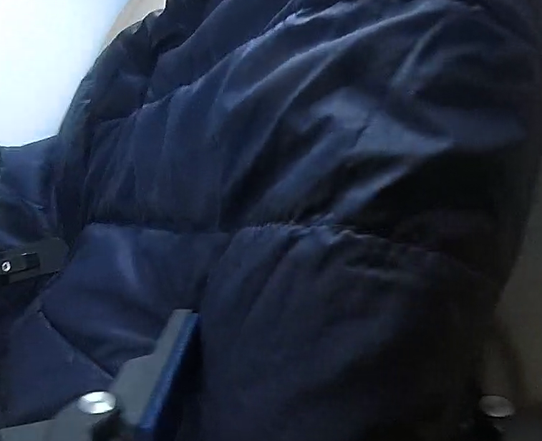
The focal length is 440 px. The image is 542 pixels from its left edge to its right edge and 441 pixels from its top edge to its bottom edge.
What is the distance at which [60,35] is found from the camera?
1.694 feet

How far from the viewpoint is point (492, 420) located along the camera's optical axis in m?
0.07

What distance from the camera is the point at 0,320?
0.20 meters

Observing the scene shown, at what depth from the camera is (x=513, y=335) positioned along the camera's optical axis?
0.11m

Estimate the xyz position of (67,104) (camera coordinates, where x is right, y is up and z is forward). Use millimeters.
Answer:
(-271, 151, 529)

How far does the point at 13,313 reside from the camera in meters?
0.20

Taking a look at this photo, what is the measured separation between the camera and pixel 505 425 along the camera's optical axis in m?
0.07

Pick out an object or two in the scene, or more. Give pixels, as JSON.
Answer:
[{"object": "navy jacket", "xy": [323, 107]}]

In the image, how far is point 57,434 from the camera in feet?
0.21

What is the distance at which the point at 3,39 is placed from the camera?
462mm

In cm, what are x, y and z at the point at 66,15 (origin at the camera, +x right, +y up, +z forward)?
(-28.7, 28.0, 51.9)
